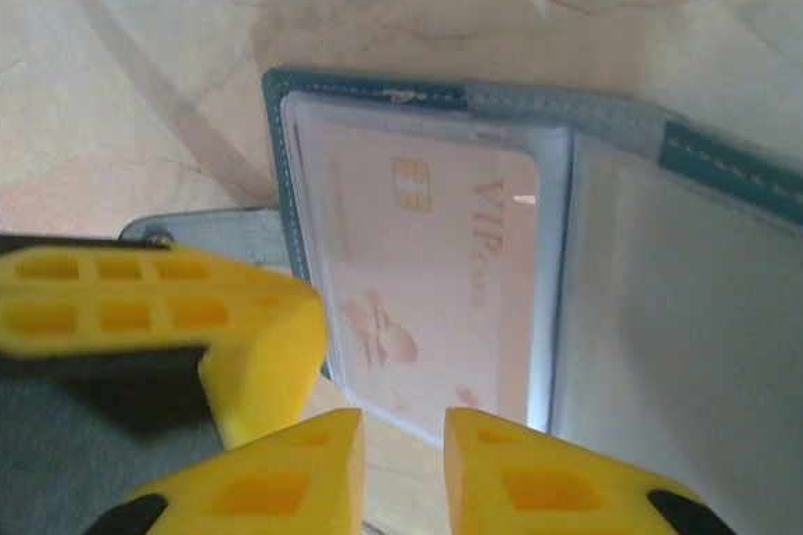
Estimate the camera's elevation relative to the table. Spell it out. ten centimetres
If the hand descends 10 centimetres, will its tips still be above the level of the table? no
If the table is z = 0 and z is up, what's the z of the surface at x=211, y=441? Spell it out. seven centimetres
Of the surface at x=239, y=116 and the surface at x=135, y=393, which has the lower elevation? the surface at x=239, y=116
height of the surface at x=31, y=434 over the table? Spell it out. nine centimetres
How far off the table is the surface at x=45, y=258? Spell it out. seven centimetres
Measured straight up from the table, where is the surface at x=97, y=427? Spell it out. eight centimetres
